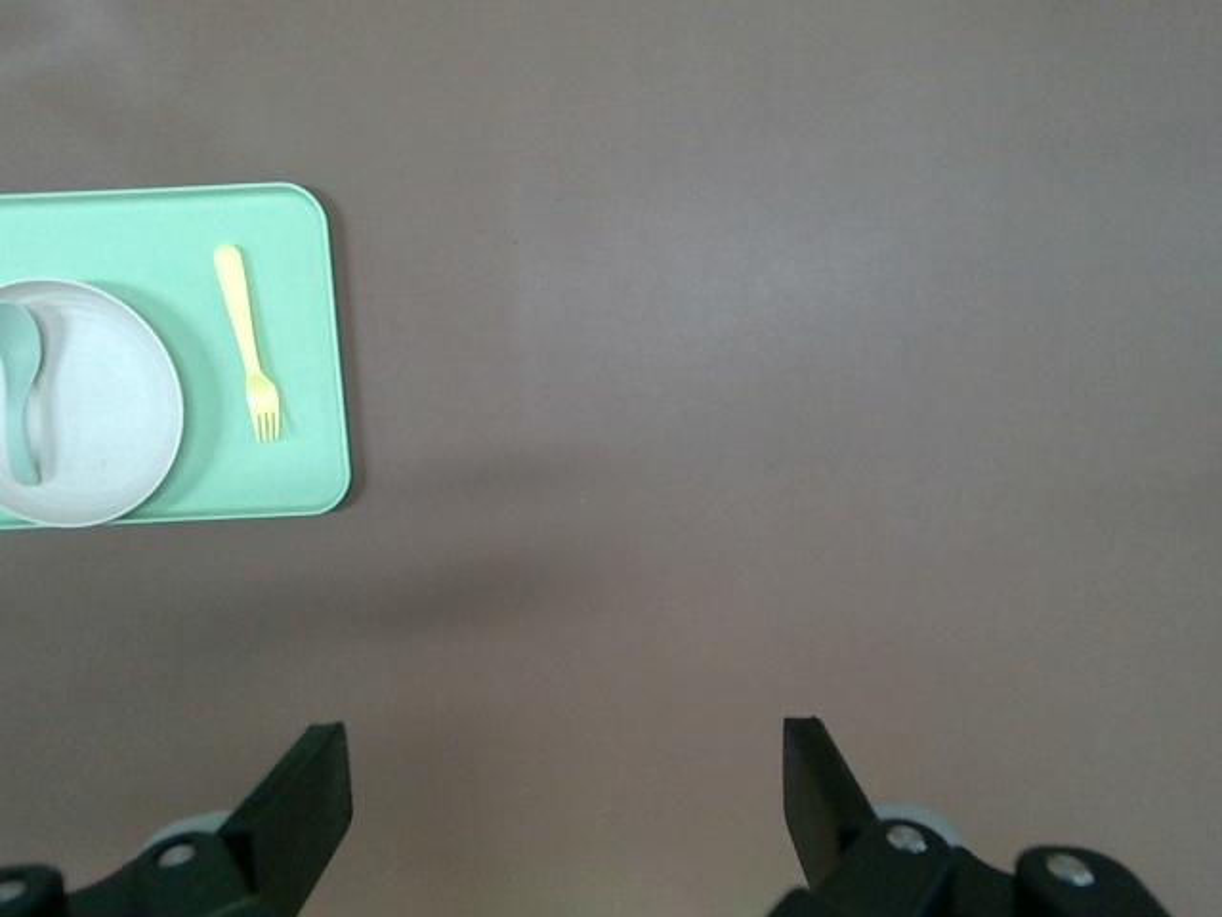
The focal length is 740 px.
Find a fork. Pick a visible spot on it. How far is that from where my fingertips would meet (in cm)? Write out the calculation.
Where the fingertips would meet: pixel (567, 730), depth ~ 16.4 cm
Fork: pixel (251, 342), depth ~ 59.5 cm
Ahead = object depth - fingertip depth = 59.5 - 16.4 = 43.1 cm
Right of the fingertips ~ -28.5 cm
Down from the fingertips ~ -15.6 cm
Straight-line distance = sqrt(ahead**2 + right**2 + down**2) = sqrt(43.1**2 + (-28.5)**2 + (-15.6)**2) = 54.0 cm
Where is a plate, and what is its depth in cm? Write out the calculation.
Pixel: (96, 409)
Edges: (92, 287), (92, 524)
Apparent span = 524 - 287 = 237 px
Actual span ~ 19.3 cm
Distance from the camera = focal length * actual span / apparent span = 740 * 19.3 / 237 = 60.3 cm
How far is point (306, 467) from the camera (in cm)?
61.2
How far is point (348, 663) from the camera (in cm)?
63.7
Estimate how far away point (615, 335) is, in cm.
59.8
